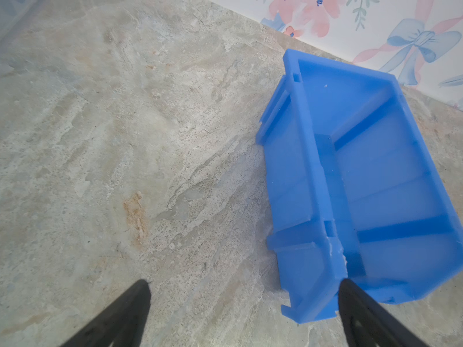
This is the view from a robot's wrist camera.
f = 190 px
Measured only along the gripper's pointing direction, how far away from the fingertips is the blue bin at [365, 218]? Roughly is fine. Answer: ~15 centimetres
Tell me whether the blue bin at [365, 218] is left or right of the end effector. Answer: right
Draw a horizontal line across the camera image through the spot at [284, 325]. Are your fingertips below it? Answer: no
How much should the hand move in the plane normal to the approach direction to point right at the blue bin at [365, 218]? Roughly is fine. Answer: right by 16 centimetres, down by 8 centimetres
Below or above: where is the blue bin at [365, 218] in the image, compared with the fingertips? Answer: above
